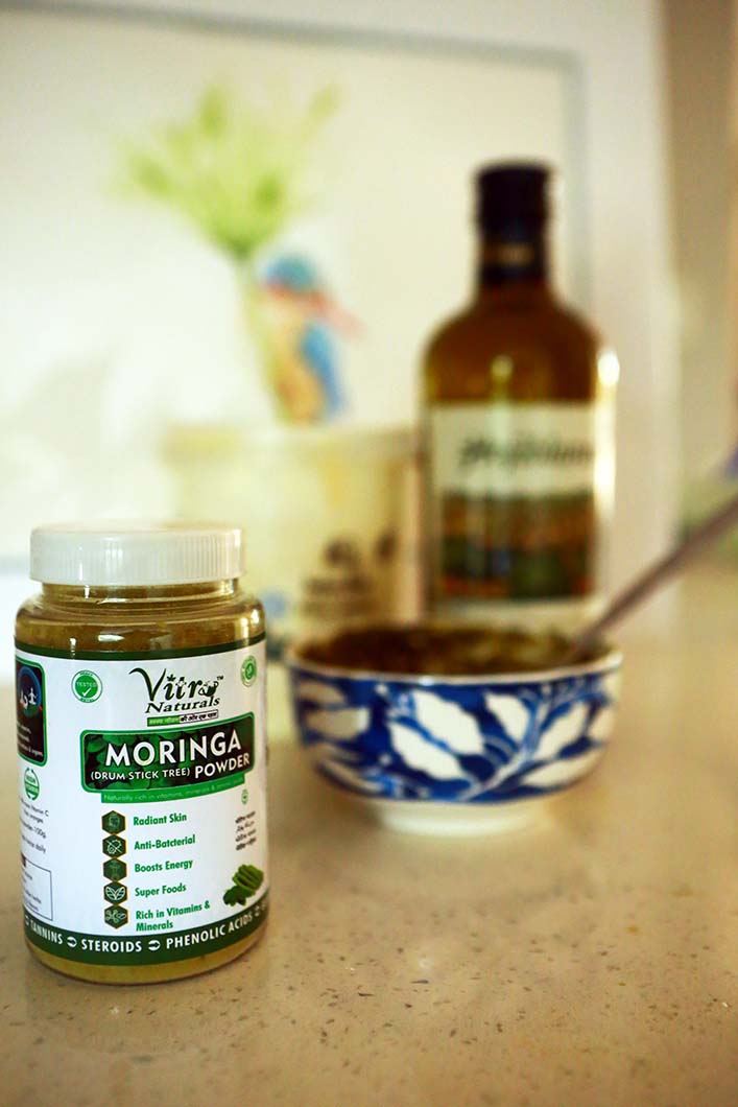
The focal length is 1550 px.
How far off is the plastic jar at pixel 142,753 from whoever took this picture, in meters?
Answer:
0.424 meters
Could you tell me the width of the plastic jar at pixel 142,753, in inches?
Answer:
2.7 inches
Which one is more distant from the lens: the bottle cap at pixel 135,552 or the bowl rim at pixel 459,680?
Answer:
The bowl rim
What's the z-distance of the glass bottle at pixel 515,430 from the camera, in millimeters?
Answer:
664 millimeters
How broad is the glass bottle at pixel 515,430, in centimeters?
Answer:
8.2 centimeters
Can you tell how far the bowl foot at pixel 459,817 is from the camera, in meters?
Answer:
0.528 meters
